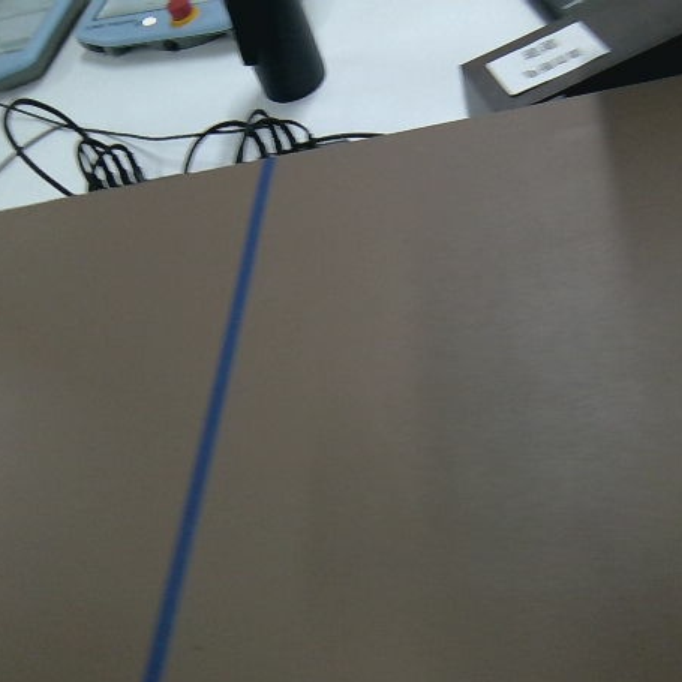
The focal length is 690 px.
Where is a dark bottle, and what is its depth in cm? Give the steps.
Pixel: (276, 45)
Endpoints: (242, 57), (312, 33)
Size in the image = sqrt((312 - 242)**2 + (57 - 33)**2) = 74 px
True size ~ 7.4 cm
Distance from the camera = focal length * true size / size in the image = 690 * 7.4 / 74 = 69.0 cm
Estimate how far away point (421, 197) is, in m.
0.455
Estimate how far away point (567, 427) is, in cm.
34.8
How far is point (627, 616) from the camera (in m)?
0.298
